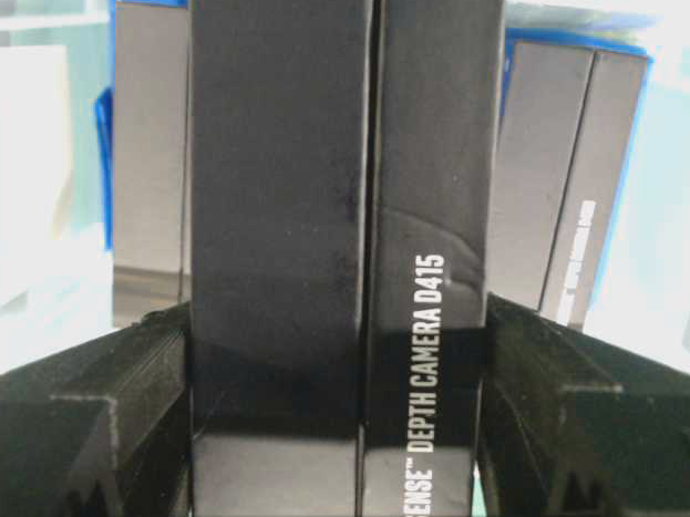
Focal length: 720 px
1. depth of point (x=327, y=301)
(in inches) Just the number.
4.7
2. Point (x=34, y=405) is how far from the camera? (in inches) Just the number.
3.3
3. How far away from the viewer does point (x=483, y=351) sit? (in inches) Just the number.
4.8
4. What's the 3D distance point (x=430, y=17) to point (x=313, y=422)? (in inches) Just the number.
2.7
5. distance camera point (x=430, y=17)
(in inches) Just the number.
4.4
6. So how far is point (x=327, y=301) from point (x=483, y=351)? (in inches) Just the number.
1.1
